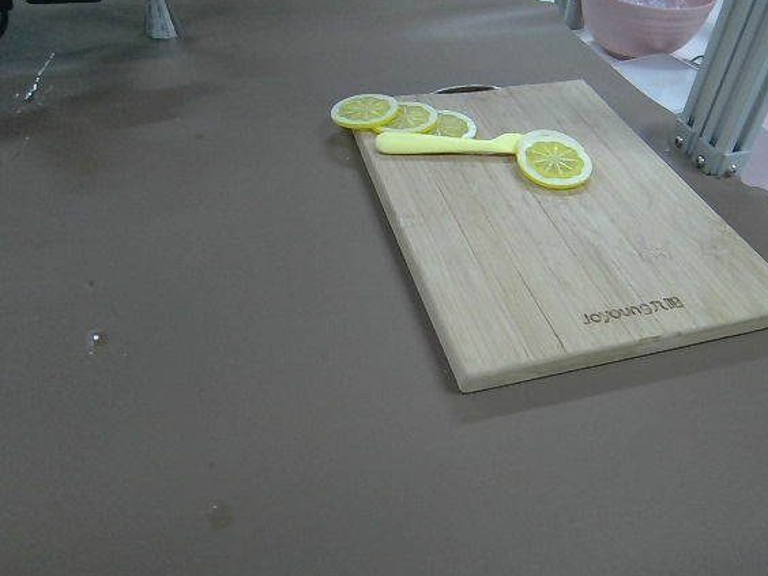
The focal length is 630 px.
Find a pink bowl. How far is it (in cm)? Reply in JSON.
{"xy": [628, 29], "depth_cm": 88.5}
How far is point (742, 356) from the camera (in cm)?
39.6
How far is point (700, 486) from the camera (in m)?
0.328
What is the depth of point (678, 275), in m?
0.420
